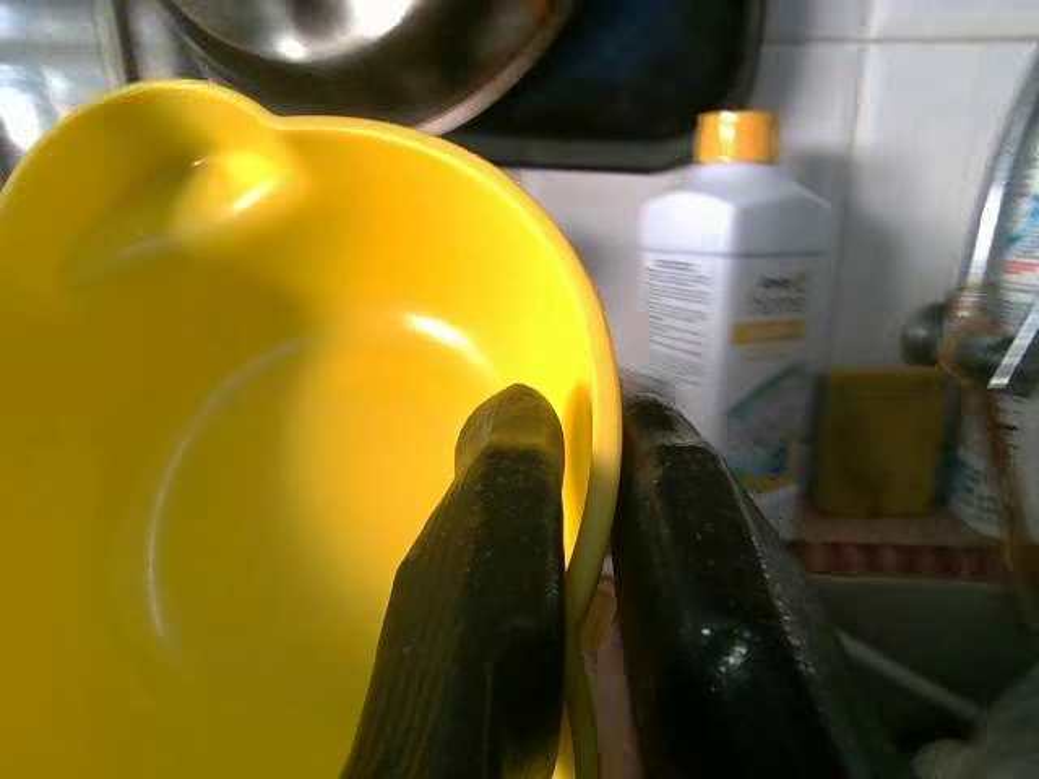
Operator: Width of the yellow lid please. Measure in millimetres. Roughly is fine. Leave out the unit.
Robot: 23
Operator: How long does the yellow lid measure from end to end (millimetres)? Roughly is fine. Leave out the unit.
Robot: 39
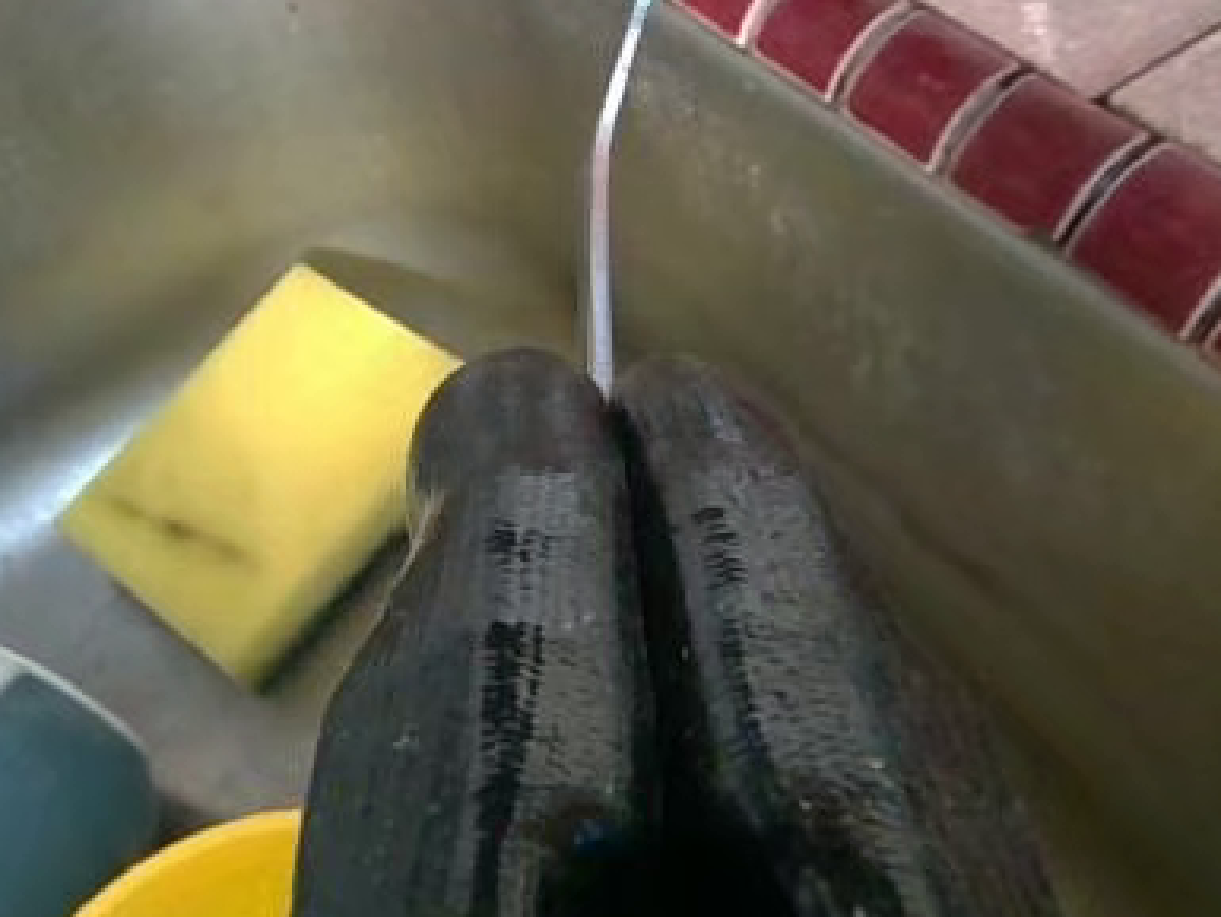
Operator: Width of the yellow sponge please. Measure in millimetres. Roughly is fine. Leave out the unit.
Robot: 89
